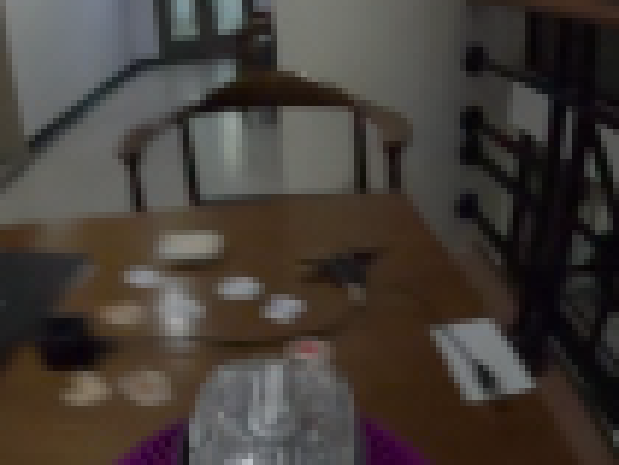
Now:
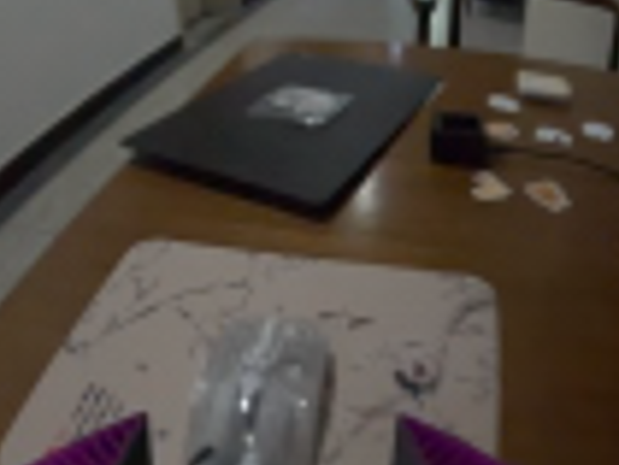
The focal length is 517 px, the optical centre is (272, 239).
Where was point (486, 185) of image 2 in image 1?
[83, 387]
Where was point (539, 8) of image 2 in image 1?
[290, 117]
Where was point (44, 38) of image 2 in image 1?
out of view
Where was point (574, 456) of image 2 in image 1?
out of view
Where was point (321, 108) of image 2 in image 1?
out of view
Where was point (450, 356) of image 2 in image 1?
out of view
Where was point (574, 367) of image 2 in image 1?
out of view
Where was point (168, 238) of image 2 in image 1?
out of view
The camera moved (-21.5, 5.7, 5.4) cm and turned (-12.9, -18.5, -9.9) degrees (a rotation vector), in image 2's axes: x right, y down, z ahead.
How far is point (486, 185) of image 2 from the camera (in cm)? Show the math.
Match in image 1: (83, 387)
Lens distortion: too large to triangulate
Depth ≈ 41.5 cm
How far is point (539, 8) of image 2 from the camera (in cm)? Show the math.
Match in image 1: (290, 117)
Lens distortion: too large to triangulate
Depth ≈ 154.6 cm
